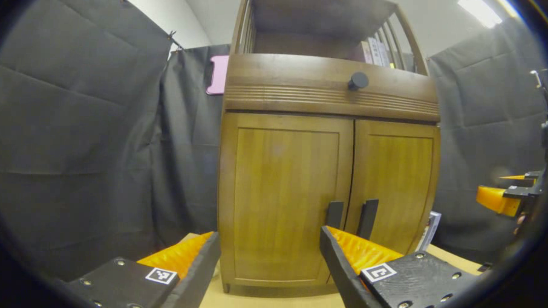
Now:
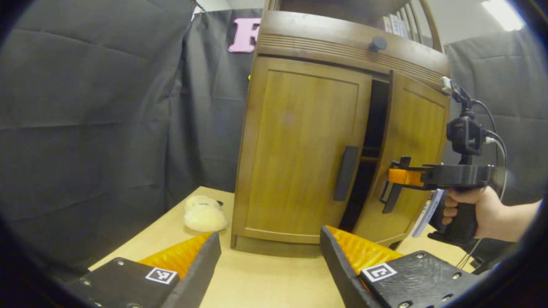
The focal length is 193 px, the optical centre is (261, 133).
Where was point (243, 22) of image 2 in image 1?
[219, 60]
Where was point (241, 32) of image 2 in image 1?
[218, 72]
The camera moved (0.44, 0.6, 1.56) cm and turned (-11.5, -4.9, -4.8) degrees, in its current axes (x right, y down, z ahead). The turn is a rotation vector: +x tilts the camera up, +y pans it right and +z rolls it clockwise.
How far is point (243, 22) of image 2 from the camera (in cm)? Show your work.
Same point in image 1: (219, 60)
Lens distortion: too large to triangulate
Depth by eye ≈ 105.7 cm
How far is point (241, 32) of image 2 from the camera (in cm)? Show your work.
Same point in image 1: (218, 72)
Lens distortion: too large to triangulate
Depth by eye ≈ 106.7 cm
